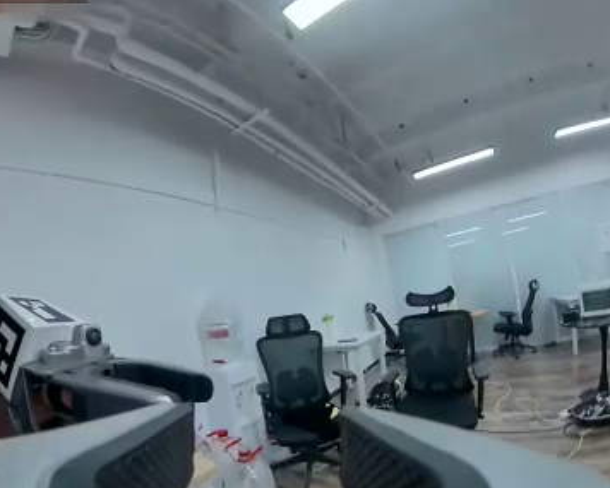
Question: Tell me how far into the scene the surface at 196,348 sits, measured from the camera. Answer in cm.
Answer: 167.9 cm

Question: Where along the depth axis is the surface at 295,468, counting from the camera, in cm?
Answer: 150.1 cm

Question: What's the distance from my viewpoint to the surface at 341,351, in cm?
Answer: 277.5 cm

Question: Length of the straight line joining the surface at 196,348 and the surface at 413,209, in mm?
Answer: 4868 mm

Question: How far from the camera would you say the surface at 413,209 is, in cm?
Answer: 521.3 cm

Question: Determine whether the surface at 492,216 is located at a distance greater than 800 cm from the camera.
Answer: no

